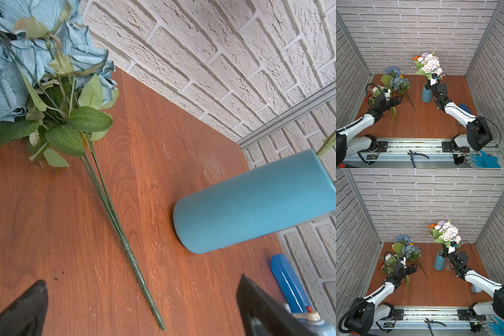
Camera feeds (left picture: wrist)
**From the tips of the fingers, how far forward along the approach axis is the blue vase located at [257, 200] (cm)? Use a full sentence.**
Measured along the approach axis, the fingertips are short of the blue vase located at [257, 200] by 15.0 cm.

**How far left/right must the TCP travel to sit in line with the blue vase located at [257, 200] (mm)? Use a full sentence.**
The left/right gap between the gripper fingers and the blue vase located at [257, 200] measures 152 mm right.

